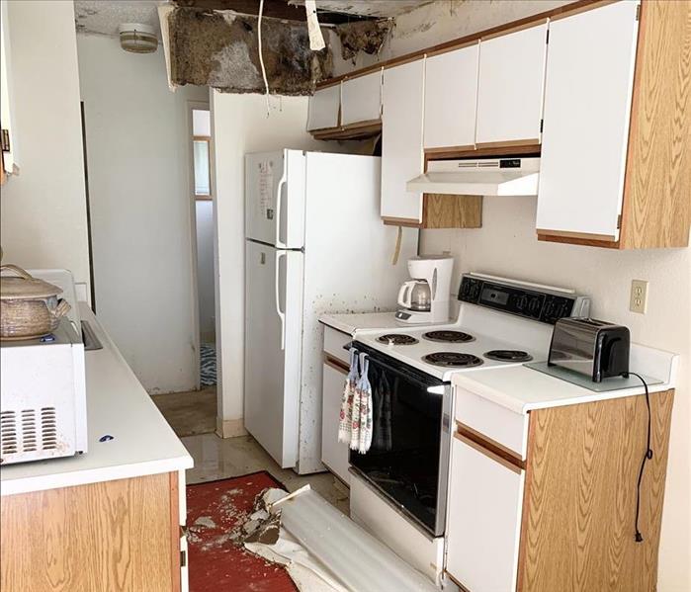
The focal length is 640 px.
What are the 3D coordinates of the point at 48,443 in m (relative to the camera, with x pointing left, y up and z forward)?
(0.65, -0.32, 1.40)

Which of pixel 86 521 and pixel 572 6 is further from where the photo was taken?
pixel 572 6

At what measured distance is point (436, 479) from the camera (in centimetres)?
237

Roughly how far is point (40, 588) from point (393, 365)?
4.98 feet

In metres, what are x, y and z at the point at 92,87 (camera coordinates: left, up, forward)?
(1.68, 1.38, 4.24)

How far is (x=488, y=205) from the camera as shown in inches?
118

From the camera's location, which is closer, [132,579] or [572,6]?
[132,579]

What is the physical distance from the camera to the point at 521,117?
2.30 meters

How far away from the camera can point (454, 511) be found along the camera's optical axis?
2.32m

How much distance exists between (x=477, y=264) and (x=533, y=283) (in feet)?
1.34

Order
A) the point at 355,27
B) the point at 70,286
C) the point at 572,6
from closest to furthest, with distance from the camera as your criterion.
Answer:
the point at 572,6, the point at 70,286, the point at 355,27

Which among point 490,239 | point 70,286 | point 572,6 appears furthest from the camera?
point 490,239

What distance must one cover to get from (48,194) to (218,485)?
1668 mm

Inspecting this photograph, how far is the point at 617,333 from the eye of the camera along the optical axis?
7.18 ft

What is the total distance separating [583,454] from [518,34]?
148cm

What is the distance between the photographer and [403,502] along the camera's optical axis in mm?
2598

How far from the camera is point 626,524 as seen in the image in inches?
87.5

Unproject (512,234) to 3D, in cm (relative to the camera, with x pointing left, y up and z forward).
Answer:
(-74, 27, 285)

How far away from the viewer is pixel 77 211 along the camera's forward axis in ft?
10.0

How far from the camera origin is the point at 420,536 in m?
2.47

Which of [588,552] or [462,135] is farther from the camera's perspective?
[462,135]

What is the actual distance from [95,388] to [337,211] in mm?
1734

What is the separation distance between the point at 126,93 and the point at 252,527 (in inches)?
119
